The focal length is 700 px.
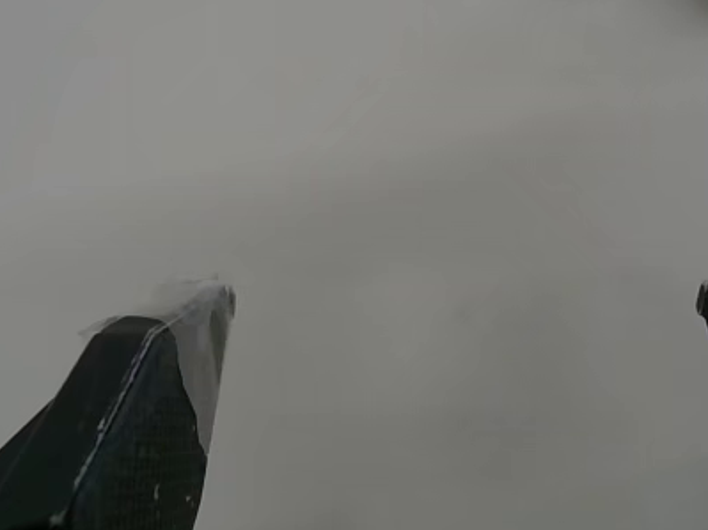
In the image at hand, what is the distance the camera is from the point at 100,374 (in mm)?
70

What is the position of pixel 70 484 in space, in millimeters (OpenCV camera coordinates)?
(-24, 18, 59)

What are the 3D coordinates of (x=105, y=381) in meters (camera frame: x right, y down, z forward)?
(-0.024, 0.011, 0.069)

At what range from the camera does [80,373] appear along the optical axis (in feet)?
0.232

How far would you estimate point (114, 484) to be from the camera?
0.064m

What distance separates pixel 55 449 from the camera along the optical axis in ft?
0.204

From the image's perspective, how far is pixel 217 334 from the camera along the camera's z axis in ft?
0.315

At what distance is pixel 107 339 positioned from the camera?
0.076 m

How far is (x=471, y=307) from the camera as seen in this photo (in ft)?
0.427

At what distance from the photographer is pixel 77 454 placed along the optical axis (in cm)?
6.1

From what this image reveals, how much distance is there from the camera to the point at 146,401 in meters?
0.071
